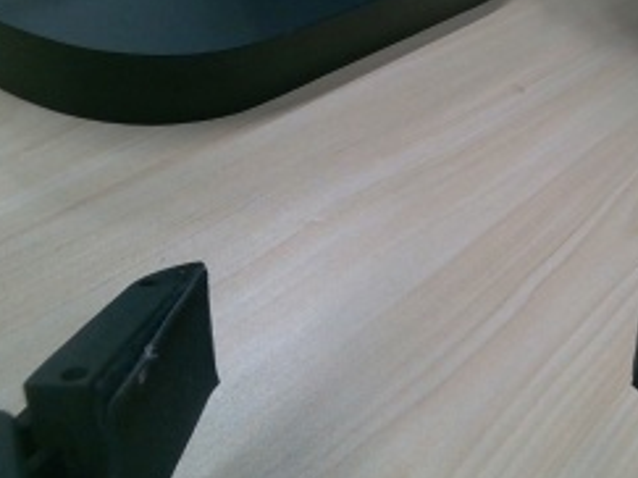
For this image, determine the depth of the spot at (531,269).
The distance between the lens and the spot at (531,269) is 19.3 cm.
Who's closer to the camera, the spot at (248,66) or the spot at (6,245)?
Looking at the spot at (248,66) and the spot at (6,245), the camera sits closer to the spot at (6,245).
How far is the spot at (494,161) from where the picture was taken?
The camera is separated from the spot at (494,161) by 22.2 cm.
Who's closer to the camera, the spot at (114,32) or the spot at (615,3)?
Between the spot at (114,32) and the spot at (615,3), the one closer to the camera is the spot at (114,32).
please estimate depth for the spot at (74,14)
Seen from the camera, the spot at (74,14) lies at a depth of 22.3 cm.
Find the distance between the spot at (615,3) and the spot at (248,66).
Going straight from the spot at (615,3) to the spot at (248,66) covers 23.9 cm.
